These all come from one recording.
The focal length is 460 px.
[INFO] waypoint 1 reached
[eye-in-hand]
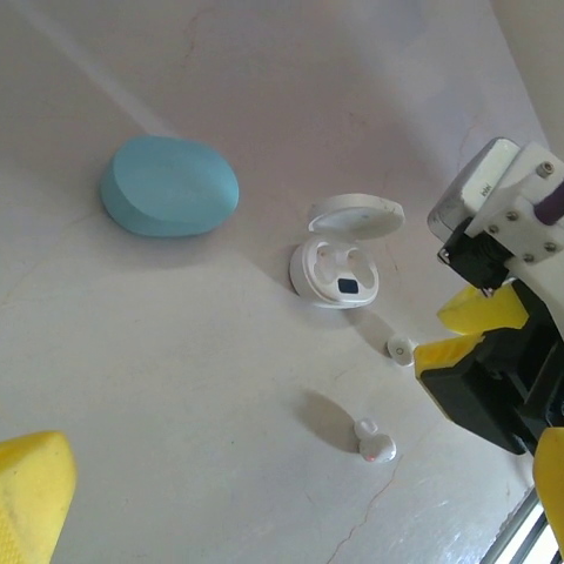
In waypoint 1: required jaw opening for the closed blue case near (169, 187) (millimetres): 60
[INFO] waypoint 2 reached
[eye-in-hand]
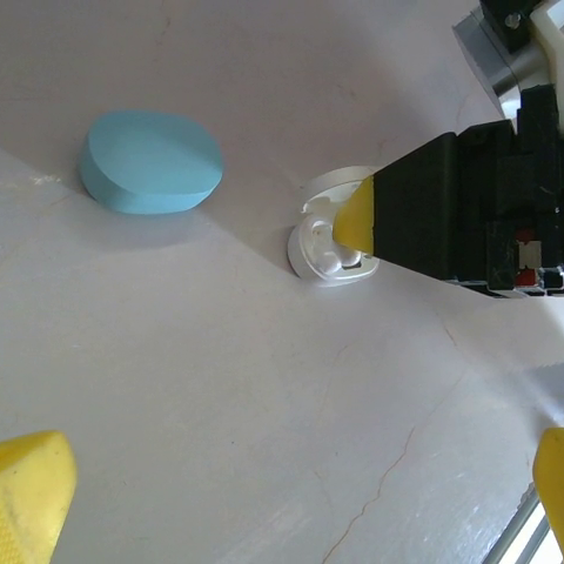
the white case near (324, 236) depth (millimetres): 245
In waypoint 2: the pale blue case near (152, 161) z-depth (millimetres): 188
